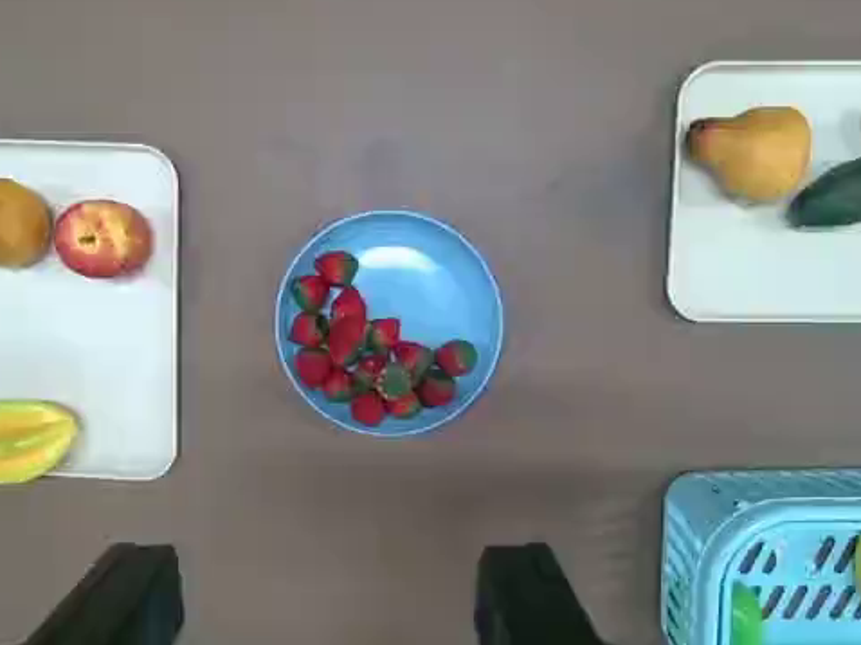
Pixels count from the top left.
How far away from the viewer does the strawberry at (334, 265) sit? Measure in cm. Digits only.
59.8
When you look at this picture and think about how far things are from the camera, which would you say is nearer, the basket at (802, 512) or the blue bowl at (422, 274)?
basket
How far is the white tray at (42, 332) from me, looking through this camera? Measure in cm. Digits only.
64.6
